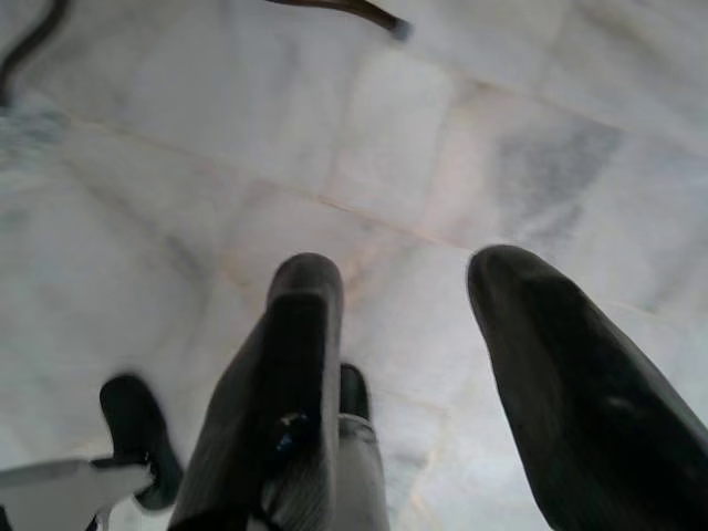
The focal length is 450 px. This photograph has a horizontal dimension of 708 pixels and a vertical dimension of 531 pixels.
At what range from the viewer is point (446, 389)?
2.086ft

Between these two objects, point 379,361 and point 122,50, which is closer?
point 379,361

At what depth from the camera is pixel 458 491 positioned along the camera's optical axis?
2.047ft

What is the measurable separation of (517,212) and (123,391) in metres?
0.623

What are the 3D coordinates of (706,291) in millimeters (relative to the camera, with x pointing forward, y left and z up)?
(647, -512, -41)

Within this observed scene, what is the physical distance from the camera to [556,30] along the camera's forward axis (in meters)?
0.696

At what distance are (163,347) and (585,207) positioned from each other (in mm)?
654

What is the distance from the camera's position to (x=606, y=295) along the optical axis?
0.649m

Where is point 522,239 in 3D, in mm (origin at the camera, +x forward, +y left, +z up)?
(654, -247, 35)

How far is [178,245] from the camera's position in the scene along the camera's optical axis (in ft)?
2.177

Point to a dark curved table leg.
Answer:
(345, 6)

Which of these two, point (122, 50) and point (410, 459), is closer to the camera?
point (410, 459)

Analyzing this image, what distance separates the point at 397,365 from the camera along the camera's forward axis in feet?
2.100

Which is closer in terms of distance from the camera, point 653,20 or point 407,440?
point 407,440

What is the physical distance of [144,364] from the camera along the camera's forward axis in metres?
0.647

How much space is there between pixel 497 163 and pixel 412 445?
429 millimetres

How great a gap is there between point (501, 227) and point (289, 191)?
1.045ft

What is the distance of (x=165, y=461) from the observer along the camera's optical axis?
614mm
